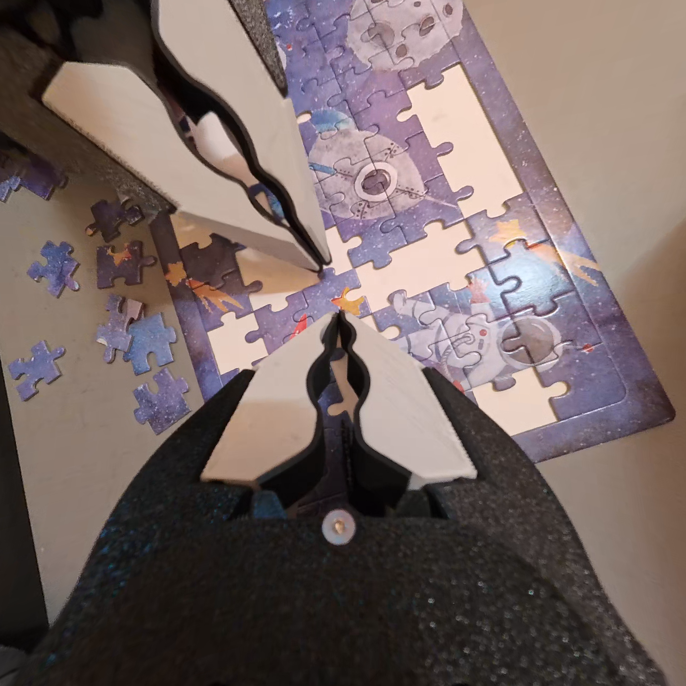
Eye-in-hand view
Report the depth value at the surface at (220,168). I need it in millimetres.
176 mm
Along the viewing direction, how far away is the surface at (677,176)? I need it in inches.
5.3 in
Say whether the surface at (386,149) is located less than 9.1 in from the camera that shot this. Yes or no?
yes
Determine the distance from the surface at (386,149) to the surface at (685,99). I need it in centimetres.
14.1 cm
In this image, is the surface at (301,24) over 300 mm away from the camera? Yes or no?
no
